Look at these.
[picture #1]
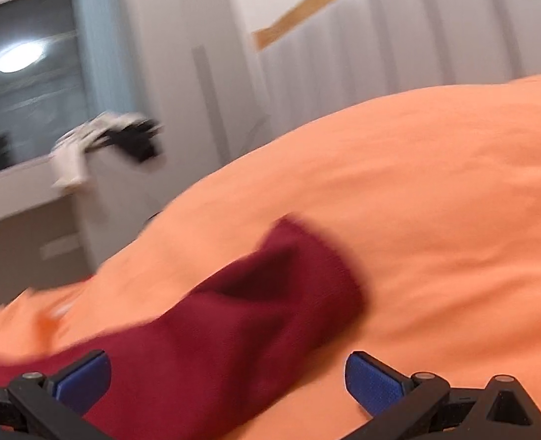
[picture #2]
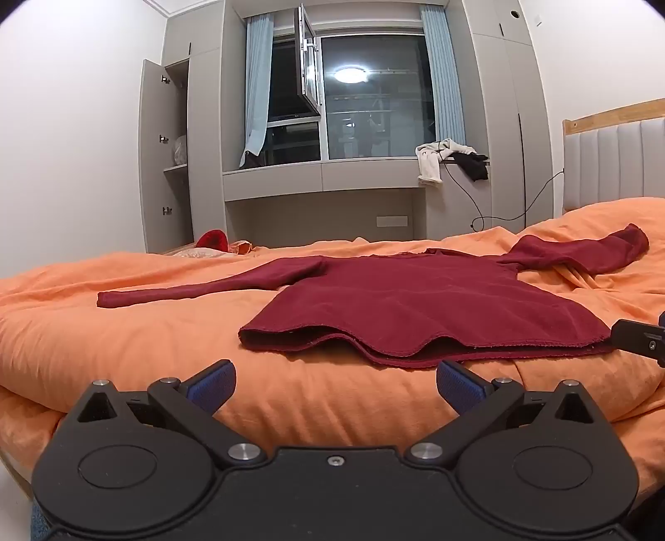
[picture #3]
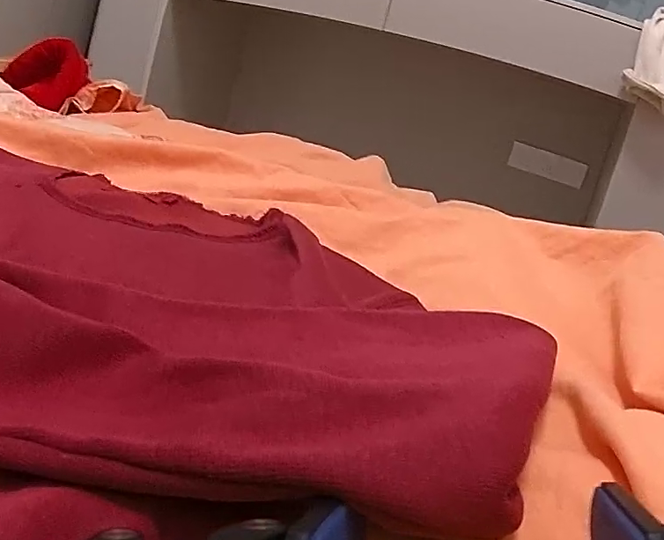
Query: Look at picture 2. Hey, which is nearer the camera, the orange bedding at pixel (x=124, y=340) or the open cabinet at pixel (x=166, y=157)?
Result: the orange bedding
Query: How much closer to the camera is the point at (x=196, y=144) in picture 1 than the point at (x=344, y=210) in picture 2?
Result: 0.82 metres
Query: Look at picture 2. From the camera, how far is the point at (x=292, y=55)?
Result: 2.25 metres
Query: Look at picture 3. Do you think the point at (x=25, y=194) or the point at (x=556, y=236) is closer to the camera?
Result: the point at (x=25, y=194)
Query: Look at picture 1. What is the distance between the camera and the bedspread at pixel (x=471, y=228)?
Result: 0.17 metres
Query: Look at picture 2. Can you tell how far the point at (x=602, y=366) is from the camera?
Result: 0.22 metres
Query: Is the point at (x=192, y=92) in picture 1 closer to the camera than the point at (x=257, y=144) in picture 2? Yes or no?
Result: yes
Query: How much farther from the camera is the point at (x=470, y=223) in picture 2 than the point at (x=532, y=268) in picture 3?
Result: 1.49 metres
